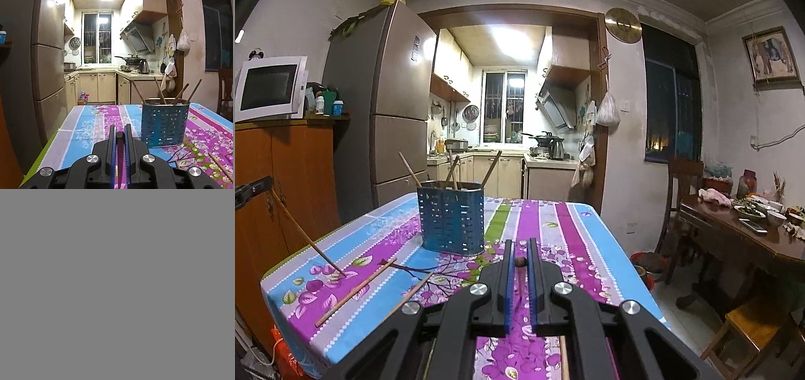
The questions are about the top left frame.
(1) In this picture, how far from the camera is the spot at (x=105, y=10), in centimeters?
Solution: 340.4 centimeters.
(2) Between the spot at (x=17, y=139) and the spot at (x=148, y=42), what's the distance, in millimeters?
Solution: 2361 millimeters.
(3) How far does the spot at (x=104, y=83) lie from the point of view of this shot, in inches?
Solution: 130.0 inches.
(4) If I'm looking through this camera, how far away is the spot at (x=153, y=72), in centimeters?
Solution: 251.7 centimeters.
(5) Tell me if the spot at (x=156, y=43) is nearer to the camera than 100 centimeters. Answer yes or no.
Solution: No.
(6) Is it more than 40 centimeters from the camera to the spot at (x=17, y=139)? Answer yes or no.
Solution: Yes.
